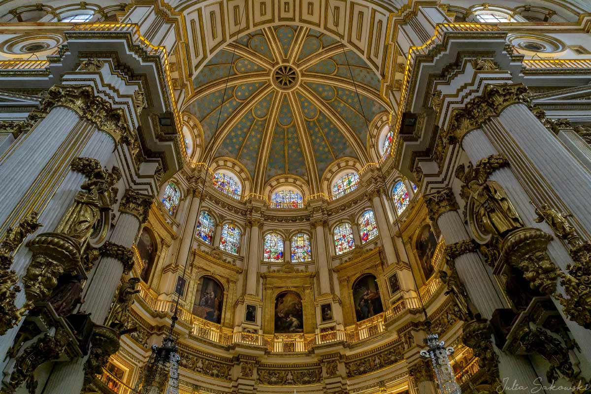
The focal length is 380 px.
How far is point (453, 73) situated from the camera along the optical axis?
1221 cm

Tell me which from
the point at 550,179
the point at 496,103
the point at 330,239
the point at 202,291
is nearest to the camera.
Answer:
the point at 550,179

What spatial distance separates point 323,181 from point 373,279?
9.68 m

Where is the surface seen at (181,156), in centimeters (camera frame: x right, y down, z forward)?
(-450, -161, 1509)

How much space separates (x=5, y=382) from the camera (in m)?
6.46

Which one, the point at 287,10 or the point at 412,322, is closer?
the point at 412,322

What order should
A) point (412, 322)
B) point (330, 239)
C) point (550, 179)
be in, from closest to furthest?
point (550, 179), point (412, 322), point (330, 239)

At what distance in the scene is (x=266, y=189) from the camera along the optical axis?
95.5 ft

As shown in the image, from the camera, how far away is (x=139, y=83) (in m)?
11.8

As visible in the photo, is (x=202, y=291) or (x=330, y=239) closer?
(x=202, y=291)

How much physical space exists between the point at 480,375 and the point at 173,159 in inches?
527

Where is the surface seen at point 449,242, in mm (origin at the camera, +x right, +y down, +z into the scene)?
(4936, 1461, 12203)

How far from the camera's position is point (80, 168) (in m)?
8.88

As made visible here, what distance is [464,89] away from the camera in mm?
11547

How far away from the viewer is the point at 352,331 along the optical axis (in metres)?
19.9

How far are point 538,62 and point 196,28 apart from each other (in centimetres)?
1414

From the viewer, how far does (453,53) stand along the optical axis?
12266mm

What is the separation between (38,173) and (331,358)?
15254mm

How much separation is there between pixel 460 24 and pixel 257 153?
62.0 ft

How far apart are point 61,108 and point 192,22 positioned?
935cm

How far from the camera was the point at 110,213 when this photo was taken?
1011cm

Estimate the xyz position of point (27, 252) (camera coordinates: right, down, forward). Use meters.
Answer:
(-4.96, 1.04, 7.05)
